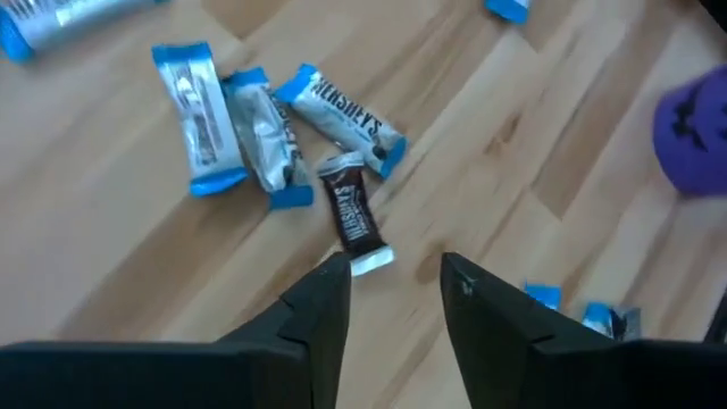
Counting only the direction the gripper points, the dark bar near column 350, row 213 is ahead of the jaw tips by 12.4 centimeters.
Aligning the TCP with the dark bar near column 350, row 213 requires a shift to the left.
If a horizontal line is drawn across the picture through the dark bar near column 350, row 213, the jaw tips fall below it.
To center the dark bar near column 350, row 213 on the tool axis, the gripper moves 2.1 centimeters to the left and 2.8 centimeters down.
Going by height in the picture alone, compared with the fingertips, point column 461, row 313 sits lower.
